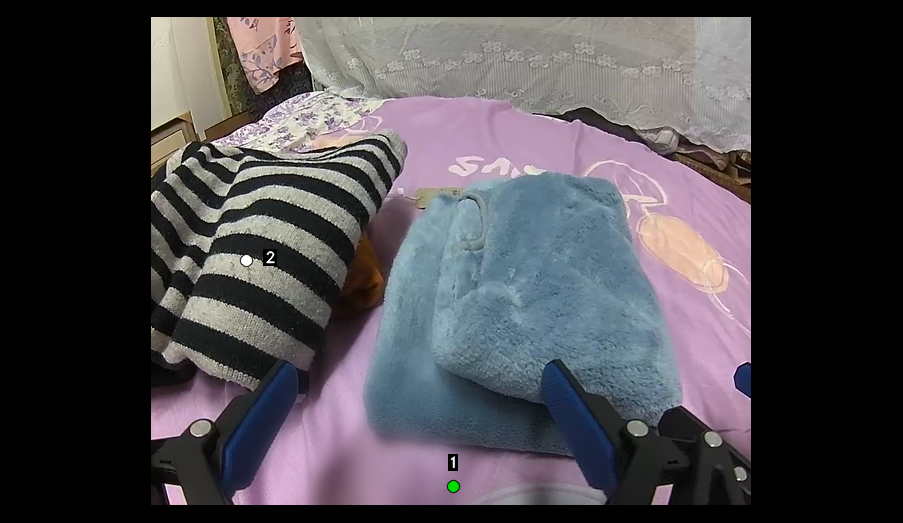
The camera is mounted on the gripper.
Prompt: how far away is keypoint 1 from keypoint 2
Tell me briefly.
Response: About 16.7 centimeters, straight-line.

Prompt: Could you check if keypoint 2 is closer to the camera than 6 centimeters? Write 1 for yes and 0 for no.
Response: 0

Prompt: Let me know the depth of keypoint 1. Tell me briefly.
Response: Maybe 14.0 centimeters.

